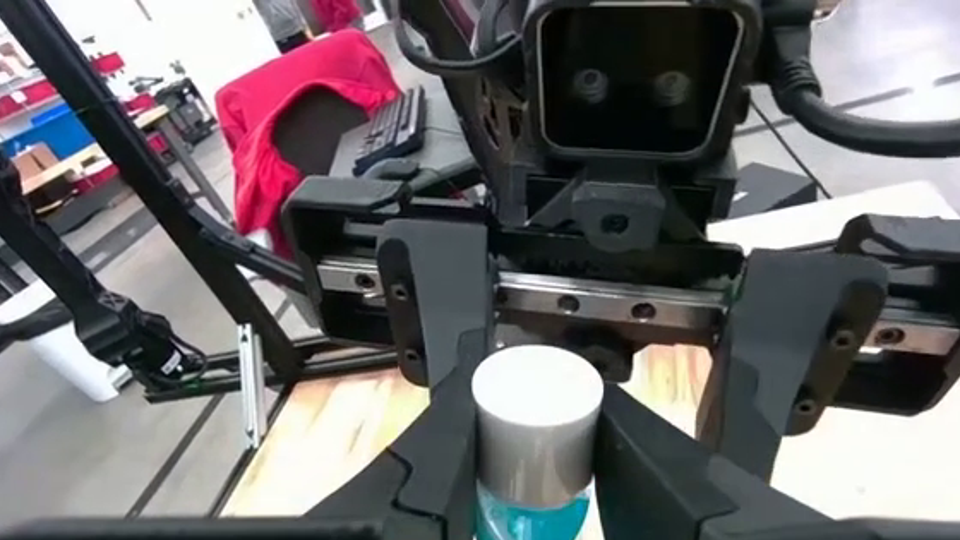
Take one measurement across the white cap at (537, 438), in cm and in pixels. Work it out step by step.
Physical size ≈ 2.8 cm
Edges: (537, 347), (537, 506)
Size in the image = 506 - 347 = 159 px
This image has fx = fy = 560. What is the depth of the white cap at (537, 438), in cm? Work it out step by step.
Depth = focal length × physical size / size in the image = 560 × 2.8 / 159 = 9.9 cm
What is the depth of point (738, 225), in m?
0.665
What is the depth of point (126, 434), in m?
2.405
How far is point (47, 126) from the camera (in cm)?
295.1
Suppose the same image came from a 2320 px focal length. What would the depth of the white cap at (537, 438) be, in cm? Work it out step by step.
Depth = focal length × physical size / size in the image = 2320 × 2.8 / 159 = 40.9 cm
